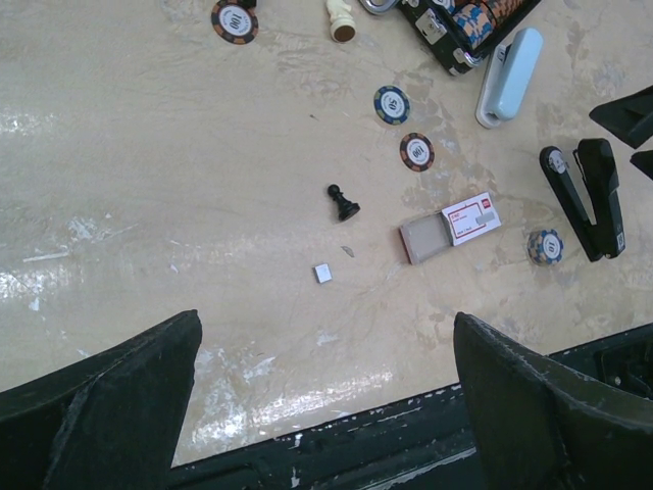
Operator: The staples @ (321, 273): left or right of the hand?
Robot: Left.
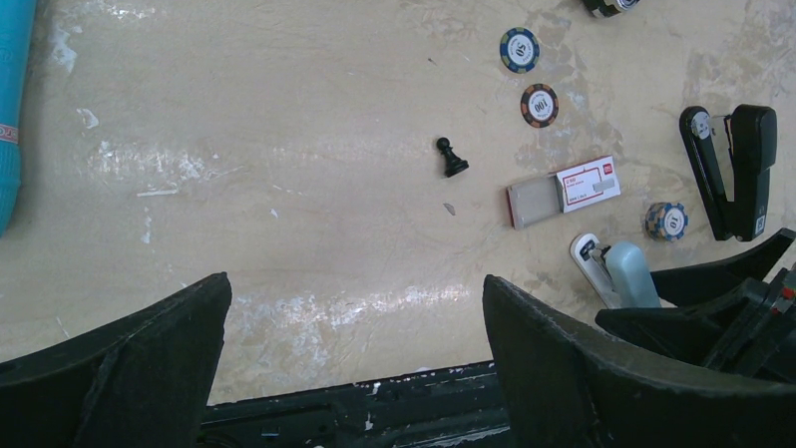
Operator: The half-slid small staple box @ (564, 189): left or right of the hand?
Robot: Right.
